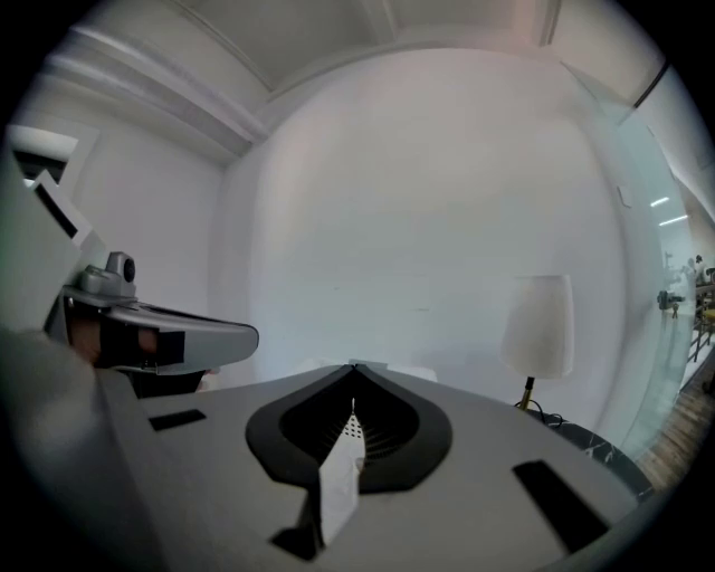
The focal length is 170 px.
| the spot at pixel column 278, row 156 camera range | 727 mm. |
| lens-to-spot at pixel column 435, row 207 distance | 472 mm. |
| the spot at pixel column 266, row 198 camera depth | 736 mm. |
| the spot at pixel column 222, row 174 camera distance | 967 mm. |
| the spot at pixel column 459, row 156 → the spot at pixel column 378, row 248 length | 428 mm. |
